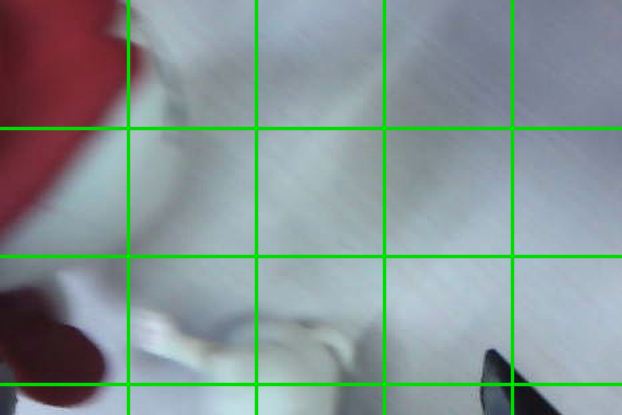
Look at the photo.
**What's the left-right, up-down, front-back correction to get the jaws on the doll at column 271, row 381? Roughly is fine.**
0 centimeters to the right / 4 centimeters down / 3 centimeters forward

